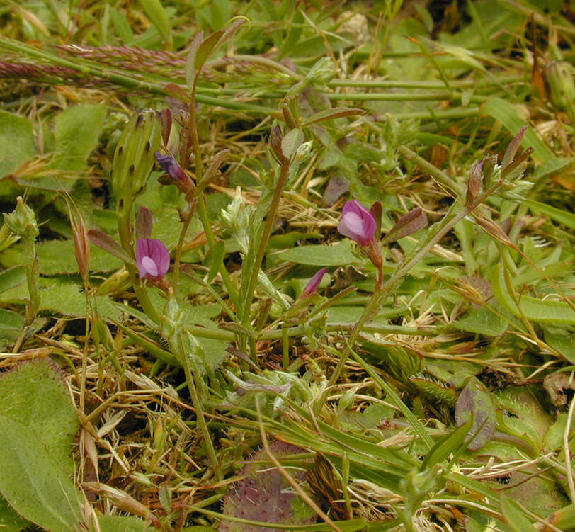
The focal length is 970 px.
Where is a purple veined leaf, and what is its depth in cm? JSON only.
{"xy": [477, 412], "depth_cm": 14.4}
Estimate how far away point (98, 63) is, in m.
0.174
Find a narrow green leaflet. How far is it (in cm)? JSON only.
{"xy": [321, 255], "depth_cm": 16.4}
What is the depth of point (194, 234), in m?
0.167
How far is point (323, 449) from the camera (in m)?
0.130
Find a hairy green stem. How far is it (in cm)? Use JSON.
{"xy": [264, 242], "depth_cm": 13.3}
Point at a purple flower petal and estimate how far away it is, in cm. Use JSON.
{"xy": [357, 223], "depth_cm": 13.1}
